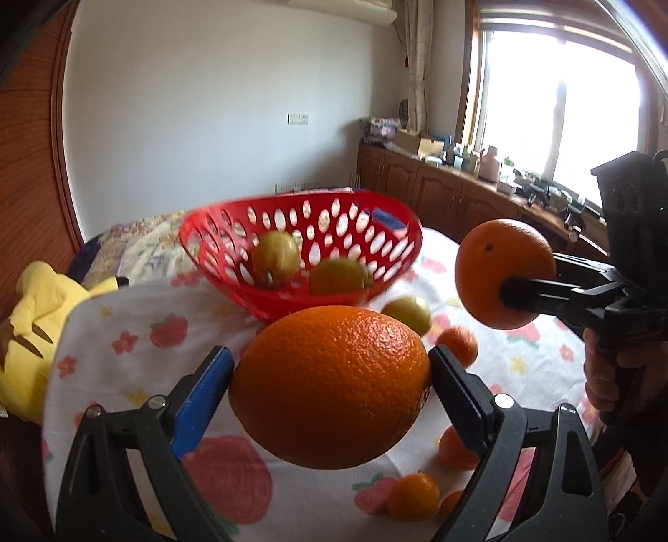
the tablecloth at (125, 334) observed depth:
217 mm
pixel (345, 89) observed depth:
1728 mm
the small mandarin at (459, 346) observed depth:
208 mm
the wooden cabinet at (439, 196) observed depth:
1486 mm
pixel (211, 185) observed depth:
1765 mm
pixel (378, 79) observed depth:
1761 mm
